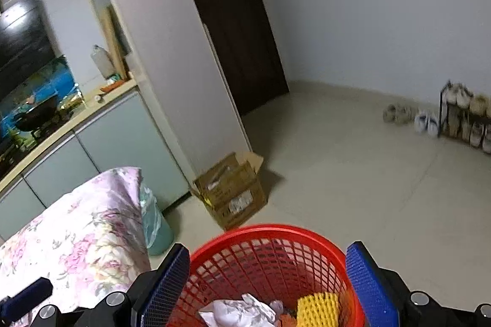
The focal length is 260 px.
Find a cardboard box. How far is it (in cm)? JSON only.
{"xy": [232, 192], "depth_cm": 114.4}
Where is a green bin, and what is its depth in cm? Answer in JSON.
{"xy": [152, 230], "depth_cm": 113.5}
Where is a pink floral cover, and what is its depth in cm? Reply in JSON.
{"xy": [72, 242], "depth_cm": 34.1}
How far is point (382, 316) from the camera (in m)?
0.075
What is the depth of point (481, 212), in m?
0.855
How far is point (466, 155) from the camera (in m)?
1.119
